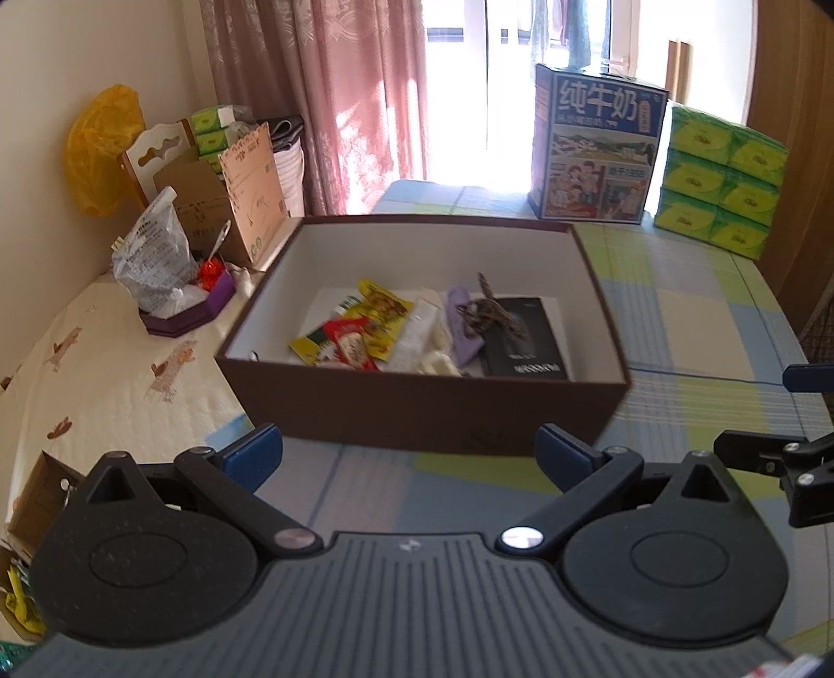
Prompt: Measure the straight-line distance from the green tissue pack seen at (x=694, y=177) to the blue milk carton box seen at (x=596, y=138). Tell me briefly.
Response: That's roughly 22.1 cm.

